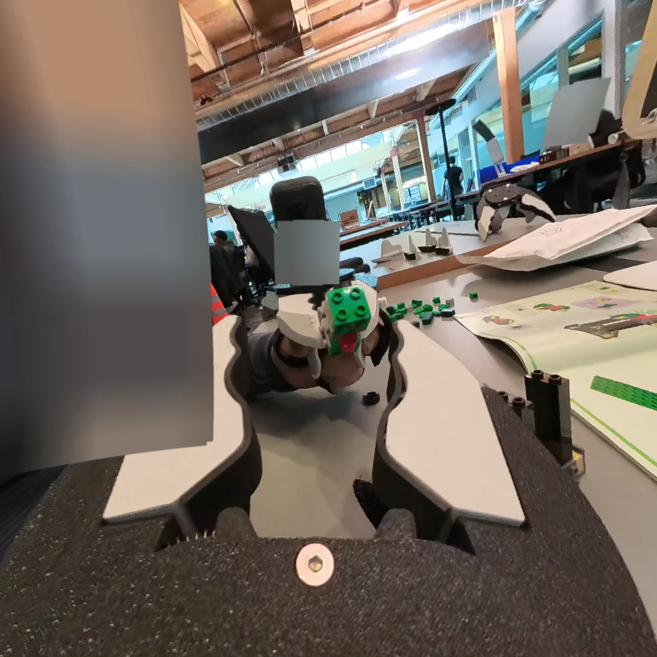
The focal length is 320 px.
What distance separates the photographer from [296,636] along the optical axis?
0.131 feet

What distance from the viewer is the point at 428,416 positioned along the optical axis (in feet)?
0.264

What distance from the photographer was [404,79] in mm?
4738

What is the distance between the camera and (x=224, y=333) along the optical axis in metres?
0.111

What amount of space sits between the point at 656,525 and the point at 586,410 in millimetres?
82

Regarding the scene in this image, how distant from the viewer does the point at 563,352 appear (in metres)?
0.262

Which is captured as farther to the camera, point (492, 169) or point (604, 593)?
point (492, 169)

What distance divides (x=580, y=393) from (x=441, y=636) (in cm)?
24.3

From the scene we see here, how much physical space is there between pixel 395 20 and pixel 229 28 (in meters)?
2.020

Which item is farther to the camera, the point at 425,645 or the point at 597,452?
the point at 597,452

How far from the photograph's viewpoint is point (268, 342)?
290mm

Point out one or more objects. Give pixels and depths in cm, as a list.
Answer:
- black twin-pillar build (548,408): 15.5 cm

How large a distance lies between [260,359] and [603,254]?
1.789ft

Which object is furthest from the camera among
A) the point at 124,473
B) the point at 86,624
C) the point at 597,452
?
the point at 597,452

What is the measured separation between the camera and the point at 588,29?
15.639 feet

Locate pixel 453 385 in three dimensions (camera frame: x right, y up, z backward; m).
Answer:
(0.035, -0.017, -0.091)

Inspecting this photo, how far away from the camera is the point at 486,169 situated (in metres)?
3.770

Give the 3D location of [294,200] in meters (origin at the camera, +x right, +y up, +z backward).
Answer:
(-0.029, 0.104, -0.269)
